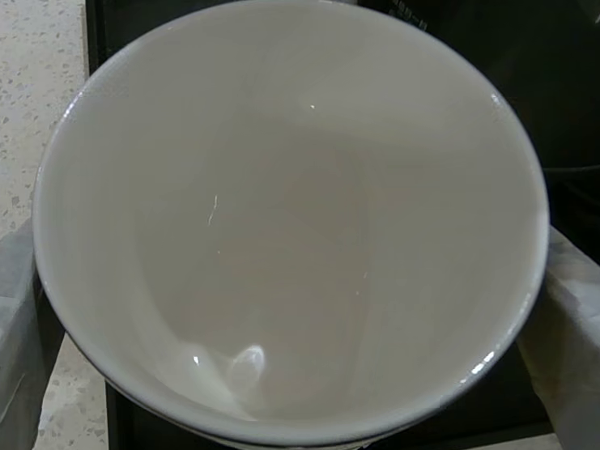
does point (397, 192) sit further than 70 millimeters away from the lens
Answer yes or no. Yes.
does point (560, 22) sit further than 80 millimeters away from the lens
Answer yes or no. Yes.
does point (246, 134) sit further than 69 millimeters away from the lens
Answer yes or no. Yes.
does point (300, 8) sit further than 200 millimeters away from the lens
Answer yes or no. No.
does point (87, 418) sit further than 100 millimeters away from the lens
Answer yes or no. Yes.
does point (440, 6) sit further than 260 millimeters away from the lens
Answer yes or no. No.
